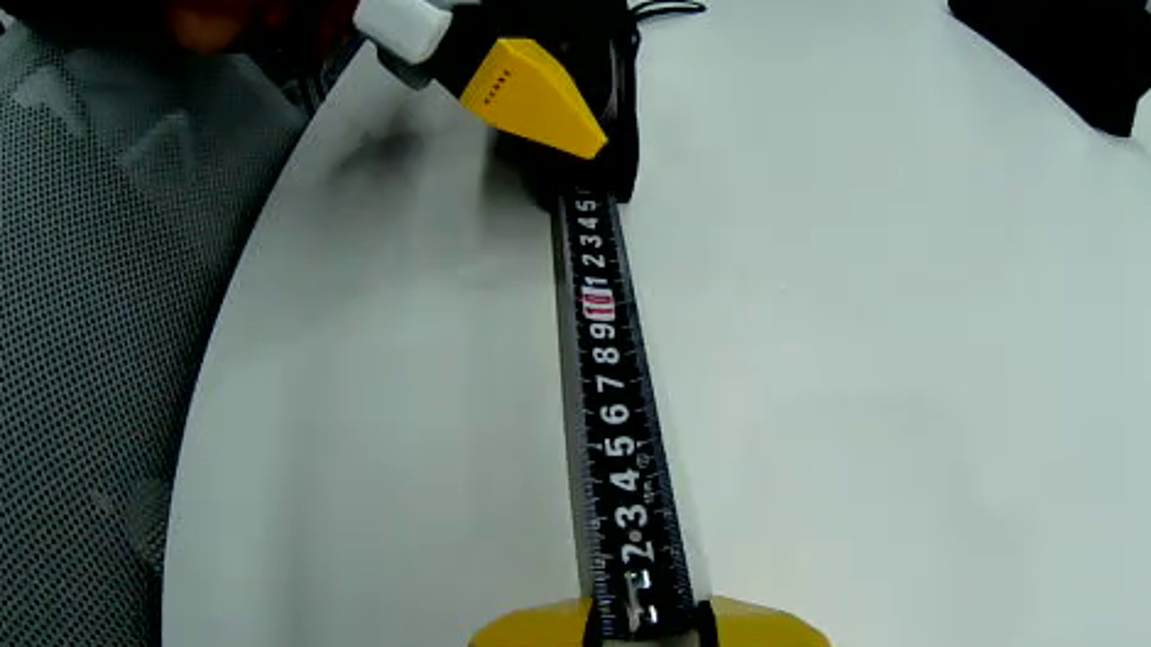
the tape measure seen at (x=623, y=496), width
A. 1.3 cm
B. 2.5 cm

B

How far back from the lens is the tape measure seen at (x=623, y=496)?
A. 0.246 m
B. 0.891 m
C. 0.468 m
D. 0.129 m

D

